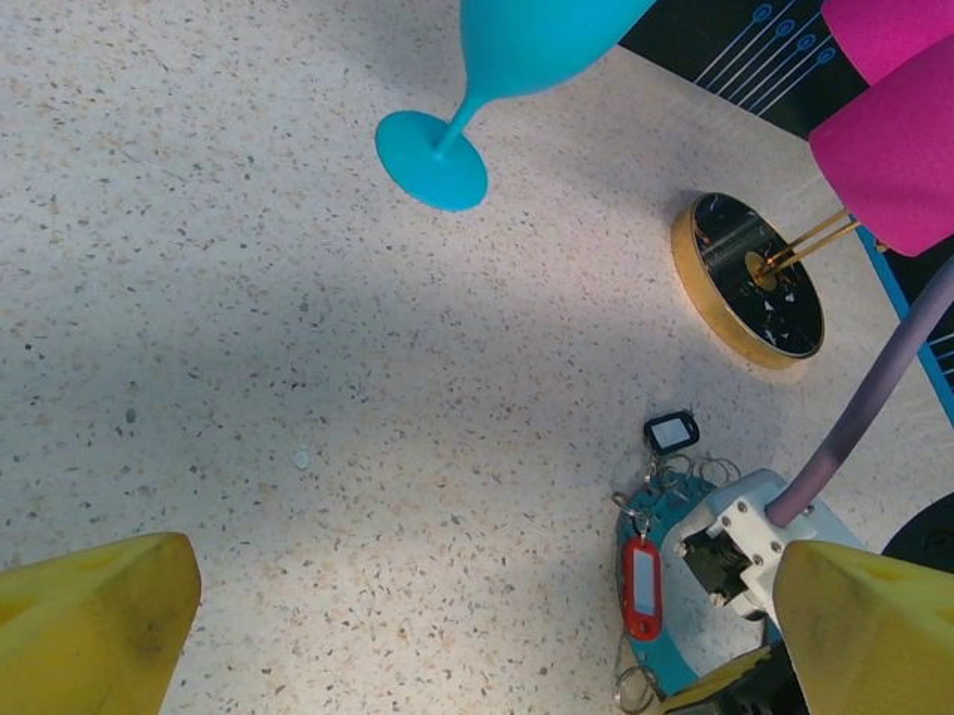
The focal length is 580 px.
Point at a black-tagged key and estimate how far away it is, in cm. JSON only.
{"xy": [671, 432], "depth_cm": 35.3}
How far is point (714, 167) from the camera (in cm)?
55.3
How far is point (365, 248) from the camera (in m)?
0.30
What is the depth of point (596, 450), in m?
0.32
